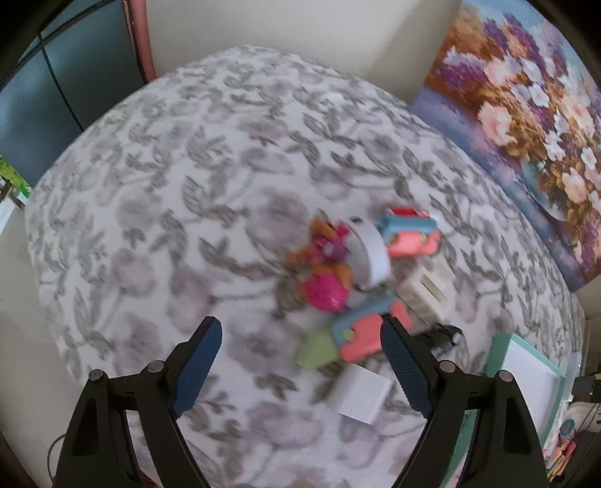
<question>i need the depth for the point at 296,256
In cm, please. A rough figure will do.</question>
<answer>The point at 296,256 sits about 20 centimeters away.</answer>
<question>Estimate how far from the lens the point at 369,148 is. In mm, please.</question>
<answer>Approximately 279 millimeters.</answer>
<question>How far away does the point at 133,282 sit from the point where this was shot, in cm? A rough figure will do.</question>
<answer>That's 19 centimeters.</answer>
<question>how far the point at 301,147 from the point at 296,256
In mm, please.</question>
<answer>They're about 151 millimeters apart.</answer>
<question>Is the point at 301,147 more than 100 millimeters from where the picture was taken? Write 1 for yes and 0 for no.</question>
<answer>1</answer>
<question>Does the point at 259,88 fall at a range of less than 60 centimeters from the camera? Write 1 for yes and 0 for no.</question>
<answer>1</answer>
